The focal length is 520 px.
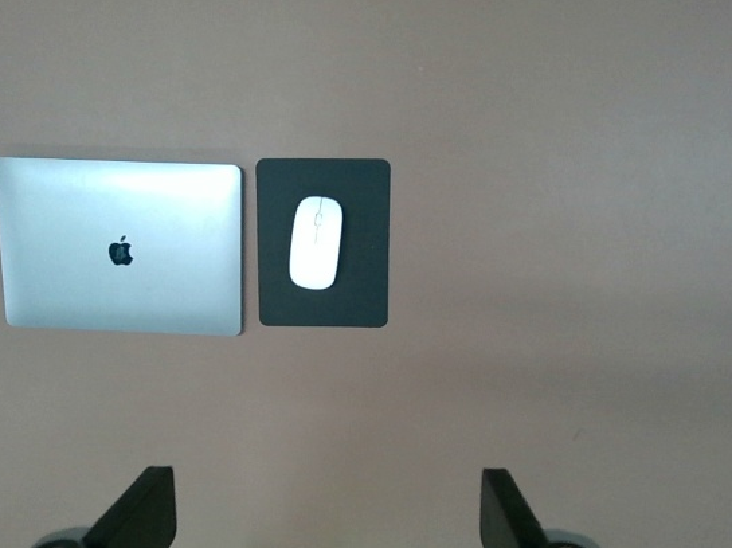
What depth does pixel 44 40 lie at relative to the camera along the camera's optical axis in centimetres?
62.1

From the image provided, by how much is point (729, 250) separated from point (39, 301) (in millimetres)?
875

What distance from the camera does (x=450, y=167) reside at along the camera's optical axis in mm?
641

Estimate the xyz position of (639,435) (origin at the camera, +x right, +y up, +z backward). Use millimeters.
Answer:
(365, -216, -683)

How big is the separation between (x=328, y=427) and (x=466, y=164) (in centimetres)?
38.0

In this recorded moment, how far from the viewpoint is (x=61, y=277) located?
2.129 ft

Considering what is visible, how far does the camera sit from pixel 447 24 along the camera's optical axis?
621 mm

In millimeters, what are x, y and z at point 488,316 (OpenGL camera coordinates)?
(155, -54, -663)

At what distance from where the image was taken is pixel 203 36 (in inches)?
24.47

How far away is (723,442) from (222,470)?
26.47 inches

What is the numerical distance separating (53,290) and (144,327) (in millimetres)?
124

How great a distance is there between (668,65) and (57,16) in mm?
724

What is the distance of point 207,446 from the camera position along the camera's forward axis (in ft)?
2.238

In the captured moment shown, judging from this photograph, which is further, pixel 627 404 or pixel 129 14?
pixel 627 404

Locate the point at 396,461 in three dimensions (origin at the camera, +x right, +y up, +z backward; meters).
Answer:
(0.041, -0.251, -0.686)

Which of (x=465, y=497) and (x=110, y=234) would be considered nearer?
(x=110, y=234)

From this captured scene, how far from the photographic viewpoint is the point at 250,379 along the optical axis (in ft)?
2.202

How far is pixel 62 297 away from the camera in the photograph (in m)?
0.653

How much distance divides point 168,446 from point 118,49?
0.502 metres

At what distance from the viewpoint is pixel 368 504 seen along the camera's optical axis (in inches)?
27.28
